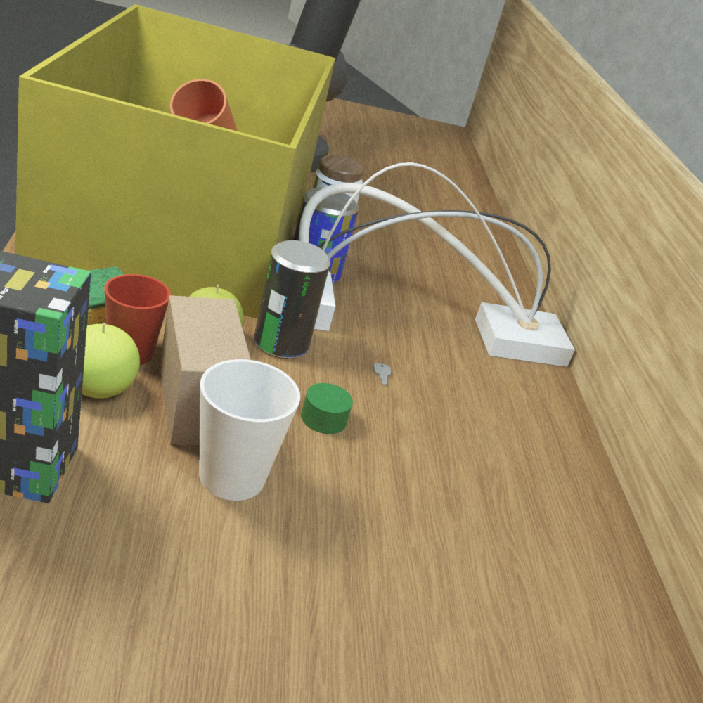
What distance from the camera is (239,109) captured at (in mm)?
1299

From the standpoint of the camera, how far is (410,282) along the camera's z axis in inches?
47.49

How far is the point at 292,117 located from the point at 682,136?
2467 millimetres

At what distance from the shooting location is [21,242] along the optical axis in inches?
39.67

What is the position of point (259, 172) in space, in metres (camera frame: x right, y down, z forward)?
(-0.100, -0.196, 0.933)

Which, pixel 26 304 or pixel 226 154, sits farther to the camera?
pixel 226 154

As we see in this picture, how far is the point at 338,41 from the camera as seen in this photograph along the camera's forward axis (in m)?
1.346

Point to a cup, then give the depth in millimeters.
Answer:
(137, 318), 859 millimeters

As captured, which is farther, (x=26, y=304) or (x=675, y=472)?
(x=675, y=472)

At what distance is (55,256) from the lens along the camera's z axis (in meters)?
1.013

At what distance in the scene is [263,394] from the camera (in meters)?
0.788

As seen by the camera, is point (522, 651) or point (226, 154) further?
point (226, 154)

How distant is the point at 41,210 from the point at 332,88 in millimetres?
598

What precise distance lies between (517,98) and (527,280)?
1.392 ft

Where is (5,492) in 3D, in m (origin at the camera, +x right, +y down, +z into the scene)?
(-0.290, 0.118, 0.715)

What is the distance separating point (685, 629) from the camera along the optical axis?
2.525 ft

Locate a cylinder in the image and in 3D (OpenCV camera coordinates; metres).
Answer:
(326,408), at (-0.025, 0.058, 0.871)

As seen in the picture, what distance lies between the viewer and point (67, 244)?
1.003 metres

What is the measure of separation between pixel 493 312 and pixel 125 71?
2.107 feet
